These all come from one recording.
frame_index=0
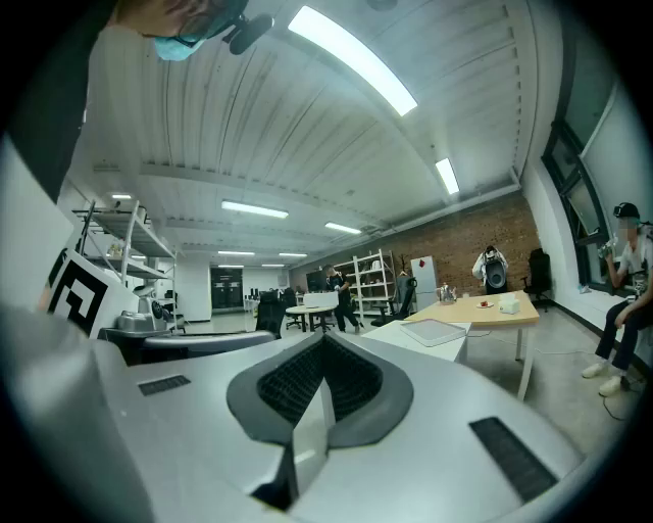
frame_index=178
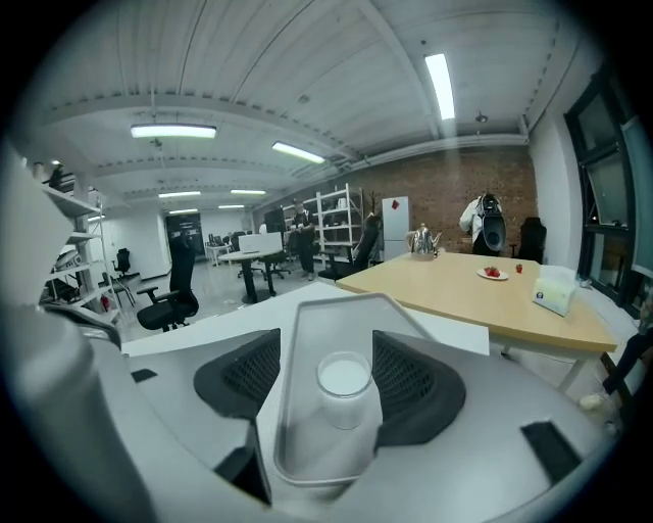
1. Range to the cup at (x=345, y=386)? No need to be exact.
0.2 meters
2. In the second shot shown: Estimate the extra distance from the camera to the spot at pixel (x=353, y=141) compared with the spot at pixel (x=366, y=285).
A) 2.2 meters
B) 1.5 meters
A
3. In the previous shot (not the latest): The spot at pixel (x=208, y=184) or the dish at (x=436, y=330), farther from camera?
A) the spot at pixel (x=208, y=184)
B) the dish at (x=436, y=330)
A
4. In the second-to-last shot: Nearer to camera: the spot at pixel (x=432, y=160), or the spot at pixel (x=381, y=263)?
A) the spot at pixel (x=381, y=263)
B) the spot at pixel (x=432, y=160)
B
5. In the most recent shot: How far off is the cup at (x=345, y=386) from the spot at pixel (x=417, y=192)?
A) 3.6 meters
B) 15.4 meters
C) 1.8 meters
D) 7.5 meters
A
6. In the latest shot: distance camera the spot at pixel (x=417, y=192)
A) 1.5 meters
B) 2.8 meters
B
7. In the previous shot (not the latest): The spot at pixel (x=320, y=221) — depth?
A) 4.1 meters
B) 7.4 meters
A
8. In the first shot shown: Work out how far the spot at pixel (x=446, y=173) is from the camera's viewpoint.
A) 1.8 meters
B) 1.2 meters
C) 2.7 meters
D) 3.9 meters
A
